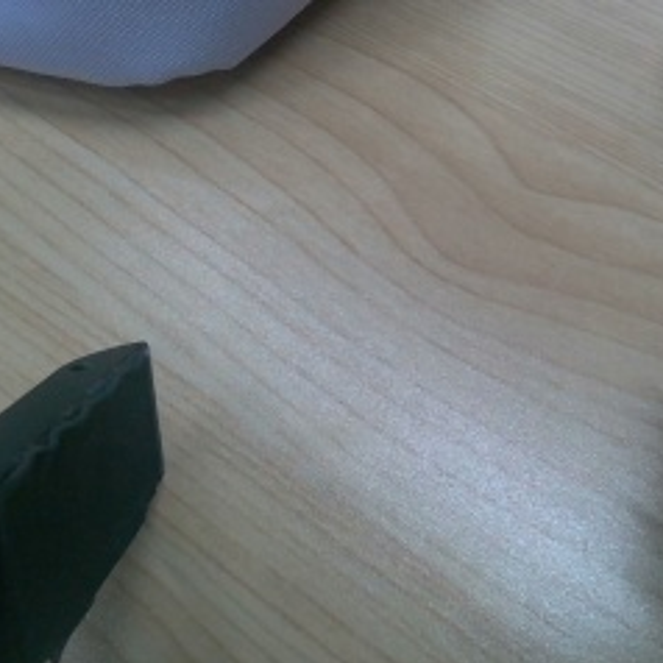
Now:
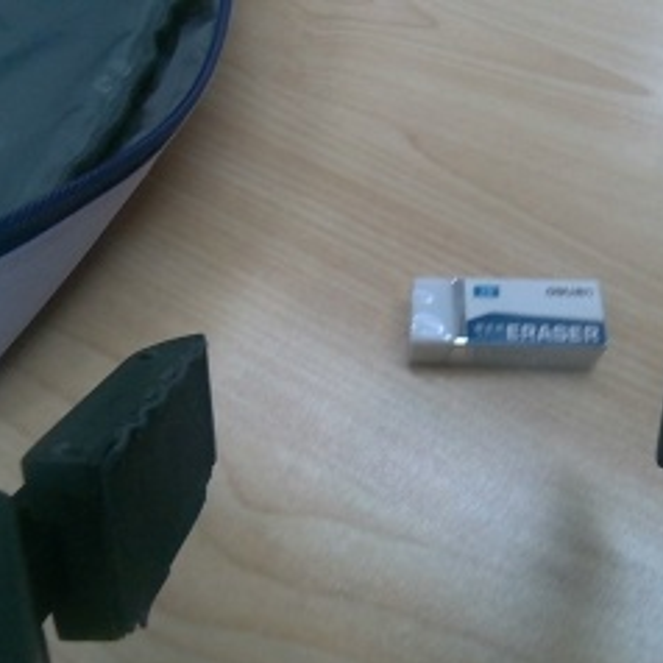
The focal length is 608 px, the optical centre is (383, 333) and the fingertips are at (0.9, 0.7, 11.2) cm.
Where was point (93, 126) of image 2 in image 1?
out of view
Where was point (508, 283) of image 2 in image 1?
out of view
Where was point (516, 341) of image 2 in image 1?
out of view
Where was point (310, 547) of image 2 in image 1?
[601, 228]
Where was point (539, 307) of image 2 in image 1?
out of view
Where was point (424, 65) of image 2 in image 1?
out of view
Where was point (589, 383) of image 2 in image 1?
out of view
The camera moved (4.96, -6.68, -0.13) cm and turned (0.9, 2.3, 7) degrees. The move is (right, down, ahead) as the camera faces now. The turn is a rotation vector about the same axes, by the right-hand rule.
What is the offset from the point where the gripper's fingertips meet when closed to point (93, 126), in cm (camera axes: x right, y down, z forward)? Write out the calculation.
Match in image 1: out of view, so can't triangulate
Depth by eye ≈ 16.2 cm
Right of the camera = (x - centre x) * depth / focal length = (93 - 383) * 16.2 / 608 = -7.7 cm
Down from the camera = (y - centre y) * depth / focal length = (126 - 333) * 16.2 / 608 = -5.5 cm
Offset = (right, down, depth) - fingertips = (-7.7, -5.5, 16.2) - (0.9, 0.7, 11.2) = (-8.6, -6.2, 5.0) cm
Would closing now pinch that exact spot? no
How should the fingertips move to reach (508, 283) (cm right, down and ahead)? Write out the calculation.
Match in image 1: out of view, so can't triangulate
Depth by eye ≈ 13.8 cm
Right of the camera = (x - centre x) * depth / focal length = (508 - 383) * 13.8 / 608 = 2.8 cm
Down from the camera = (y - centre y) * depth / focal length = (283 - 333) * 13.8 / 608 = -1.1 cm
Offset = (right, down, depth) - fingertips = (2.8, -1.1, 13.8) - (0.9, 0.7, 11.2) = (1.9, -1.8, 2.6) cm
Would closing now pinch that exact spot? no
